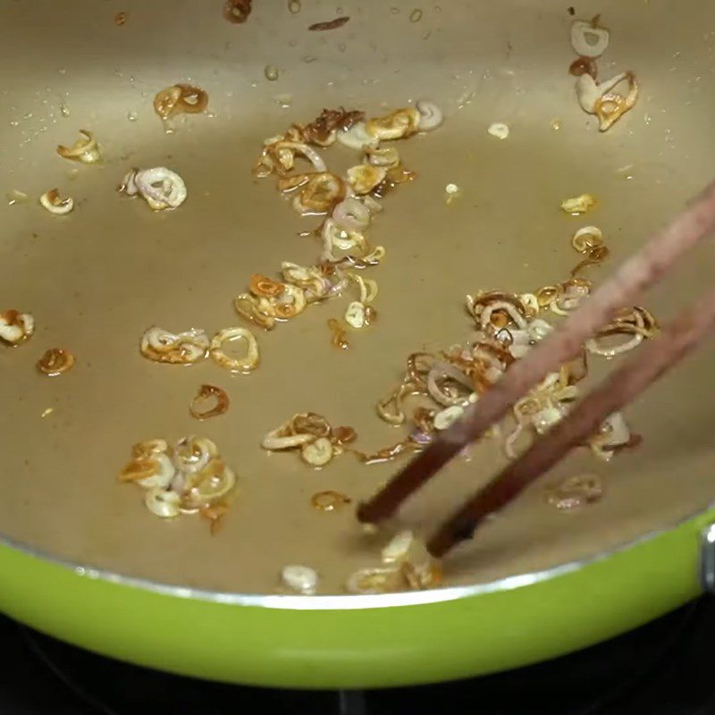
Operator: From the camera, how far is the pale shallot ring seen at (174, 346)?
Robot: I'd estimate 49.4cm.
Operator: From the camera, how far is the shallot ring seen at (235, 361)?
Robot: I'd estimate 49.1cm.
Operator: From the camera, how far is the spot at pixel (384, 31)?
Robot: I'd estimate 55.8cm.
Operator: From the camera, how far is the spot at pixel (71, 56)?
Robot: I'd estimate 54.7cm.
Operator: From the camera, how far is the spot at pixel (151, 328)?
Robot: I'd estimate 50.1cm.
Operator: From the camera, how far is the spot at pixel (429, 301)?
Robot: I'd estimate 50.8cm.
